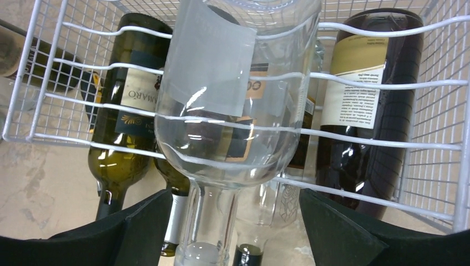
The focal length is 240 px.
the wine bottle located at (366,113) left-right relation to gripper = Right.
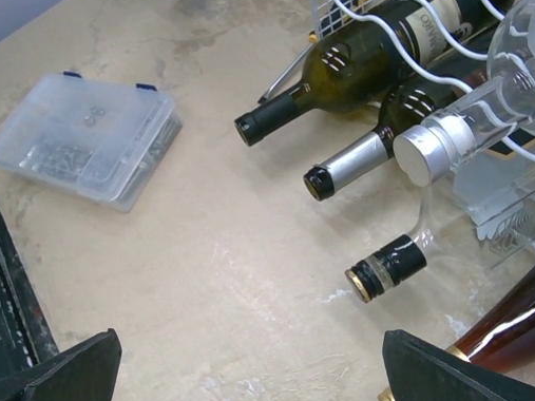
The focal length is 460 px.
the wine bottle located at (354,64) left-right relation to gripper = Right.
